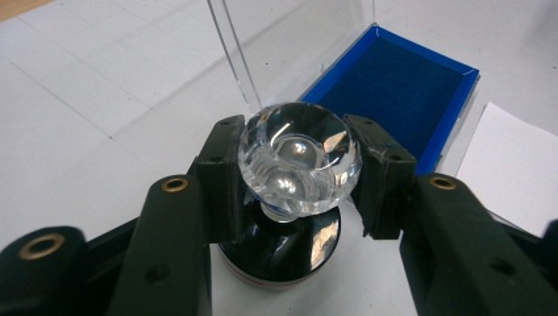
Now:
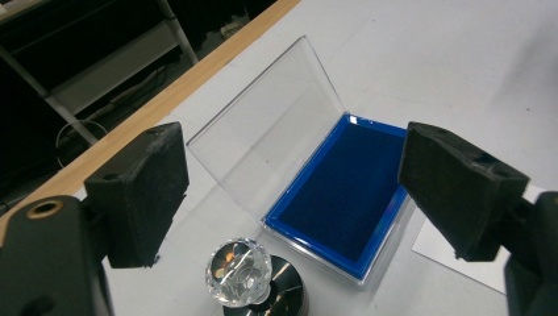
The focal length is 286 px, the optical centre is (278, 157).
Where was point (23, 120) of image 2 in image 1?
out of view
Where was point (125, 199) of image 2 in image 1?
on the gripper
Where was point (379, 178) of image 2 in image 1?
[419, 104]
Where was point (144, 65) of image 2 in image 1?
out of view
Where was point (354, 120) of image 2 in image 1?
[384, 35]
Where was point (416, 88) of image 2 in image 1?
[442, 22]
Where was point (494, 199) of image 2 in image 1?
on the gripper
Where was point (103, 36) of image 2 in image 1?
out of view
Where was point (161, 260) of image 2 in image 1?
[103, 166]
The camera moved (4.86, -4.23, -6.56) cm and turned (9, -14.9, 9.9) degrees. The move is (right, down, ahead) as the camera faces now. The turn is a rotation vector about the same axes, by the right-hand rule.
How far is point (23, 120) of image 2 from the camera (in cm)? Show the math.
In image 1: out of view, so can't triangulate
Depth by eye ≈ 130.9 cm
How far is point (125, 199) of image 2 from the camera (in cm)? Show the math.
In image 1: it moves with the camera, so can't triangulate
Depth by eye ≈ 6.8 cm
